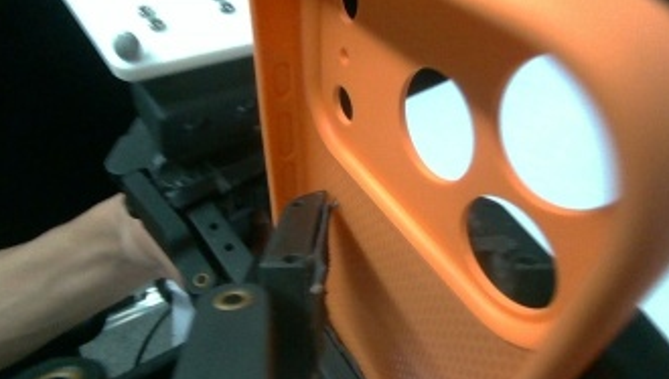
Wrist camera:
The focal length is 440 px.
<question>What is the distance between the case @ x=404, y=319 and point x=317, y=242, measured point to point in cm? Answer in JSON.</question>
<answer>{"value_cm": 2.6}</answer>
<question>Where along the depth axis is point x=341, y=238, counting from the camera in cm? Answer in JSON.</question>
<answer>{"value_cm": 10.1}</answer>
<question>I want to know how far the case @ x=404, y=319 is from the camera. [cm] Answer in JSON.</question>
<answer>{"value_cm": 8.6}</answer>
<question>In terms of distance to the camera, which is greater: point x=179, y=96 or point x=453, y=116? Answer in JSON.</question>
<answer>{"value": "point x=453, y=116"}</answer>
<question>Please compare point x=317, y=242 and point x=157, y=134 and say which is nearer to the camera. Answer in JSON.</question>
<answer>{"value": "point x=317, y=242"}</answer>
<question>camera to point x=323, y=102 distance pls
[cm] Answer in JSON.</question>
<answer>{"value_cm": 9.0}</answer>
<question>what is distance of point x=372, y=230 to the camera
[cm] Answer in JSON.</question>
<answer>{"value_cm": 8.6}</answer>
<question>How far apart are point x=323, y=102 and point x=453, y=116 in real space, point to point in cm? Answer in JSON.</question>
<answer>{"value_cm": 38.8}</answer>
